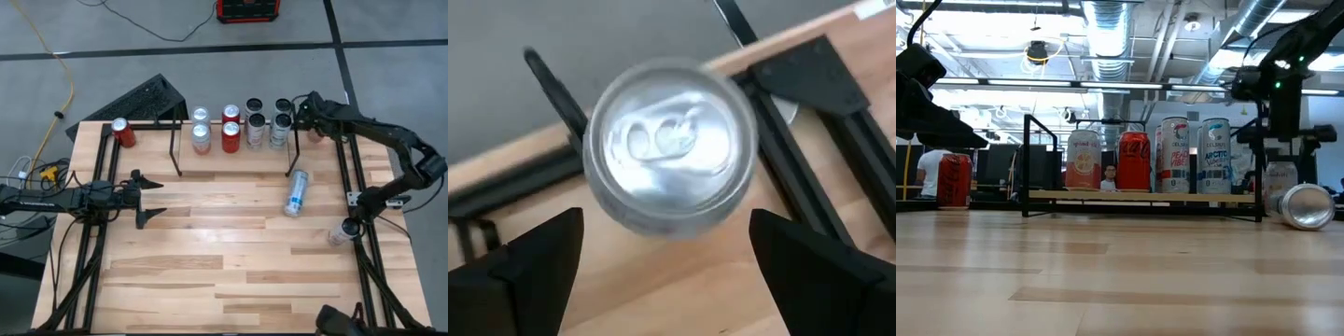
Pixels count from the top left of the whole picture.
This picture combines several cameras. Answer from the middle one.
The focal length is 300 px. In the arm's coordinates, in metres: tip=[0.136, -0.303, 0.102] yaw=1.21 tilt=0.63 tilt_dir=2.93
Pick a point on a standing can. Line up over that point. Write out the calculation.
Standing can: pixel (670, 145)
Going straight down, the gripper lands at: (669, 221)
Offset right in the image ≈ 0.001 m
Offset up in the image ≈ 0.028 m
Image right, in the arm's axes = (cos(yaw), sin(yaw)) = (cos(1.21), sin(1.21)) = (0.353, 0.936)
Image up, in the arm's axes = (-sin(yaw), cos(yaw)) = (-0.936, 0.353)
Move = offset right × image right + offset up × image up = 0.001 × (0.353, 0.936) + 0.028 × (-0.936, 0.353) = (-0.026, 0.011) m
New position = tip + move = (0.136, -0.303) + (-0.026, 0.011) = (0.110, -0.292) m
Distance to move = √((-0.026)² + 0.011²) = 0.028 m
Lined up before moving (within 0.02 m)? 0.028 ≥ 0.02, so no
